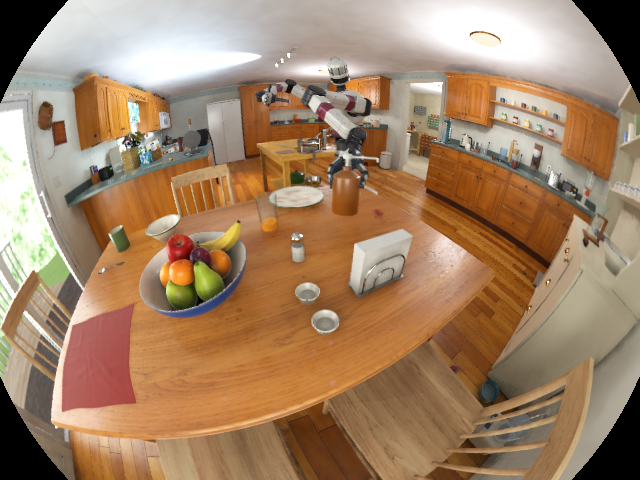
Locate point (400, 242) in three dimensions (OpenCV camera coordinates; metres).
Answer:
(0.183, 0.006, 0.452)

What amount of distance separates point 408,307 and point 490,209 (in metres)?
2.724

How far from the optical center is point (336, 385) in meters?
0.303

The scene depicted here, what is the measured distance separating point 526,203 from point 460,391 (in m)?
2.494

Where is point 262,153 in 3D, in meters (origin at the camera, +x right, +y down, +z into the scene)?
(-0.840, -1.263, 2.805)

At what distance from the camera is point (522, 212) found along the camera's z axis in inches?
66.48

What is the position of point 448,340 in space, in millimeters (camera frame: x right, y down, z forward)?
(829, 648, 1067)

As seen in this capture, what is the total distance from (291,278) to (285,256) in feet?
0.312

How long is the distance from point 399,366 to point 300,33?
317.2 cm

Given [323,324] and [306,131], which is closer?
[323,324]

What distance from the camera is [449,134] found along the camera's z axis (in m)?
2.577

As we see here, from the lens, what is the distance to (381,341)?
0.376 metres

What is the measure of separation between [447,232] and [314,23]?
2.841 meters

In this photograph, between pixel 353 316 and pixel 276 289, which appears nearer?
pixel 353 316

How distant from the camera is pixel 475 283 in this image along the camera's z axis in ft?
1.604

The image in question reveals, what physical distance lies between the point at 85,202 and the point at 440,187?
4644 mm

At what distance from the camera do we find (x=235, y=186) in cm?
343.4

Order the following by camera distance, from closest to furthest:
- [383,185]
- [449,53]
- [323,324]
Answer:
[323,324], [449,53], [383,185]

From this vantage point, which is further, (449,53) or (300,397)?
(449,53)

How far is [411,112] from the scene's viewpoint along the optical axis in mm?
6003

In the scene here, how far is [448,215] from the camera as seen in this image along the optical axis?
2.533 meters

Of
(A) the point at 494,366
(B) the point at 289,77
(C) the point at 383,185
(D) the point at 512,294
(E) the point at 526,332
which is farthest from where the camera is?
(B) the point at 289,77

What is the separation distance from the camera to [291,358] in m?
0.348
